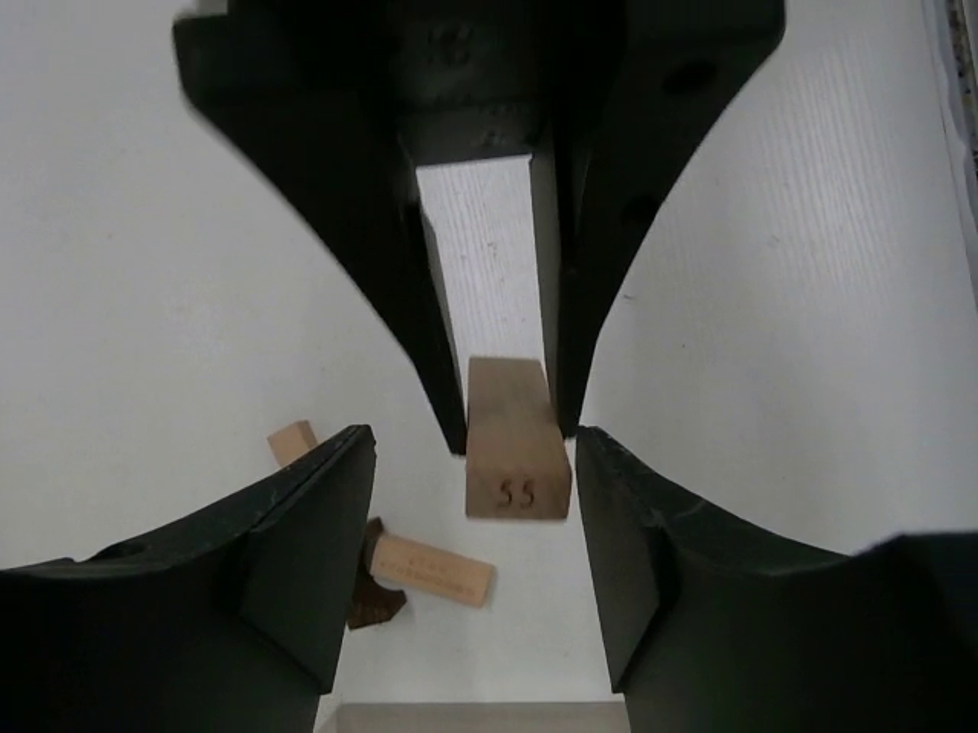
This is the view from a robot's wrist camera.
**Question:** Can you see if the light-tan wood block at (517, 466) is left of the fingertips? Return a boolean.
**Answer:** false

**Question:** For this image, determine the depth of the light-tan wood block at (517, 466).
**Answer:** 147 millimeters

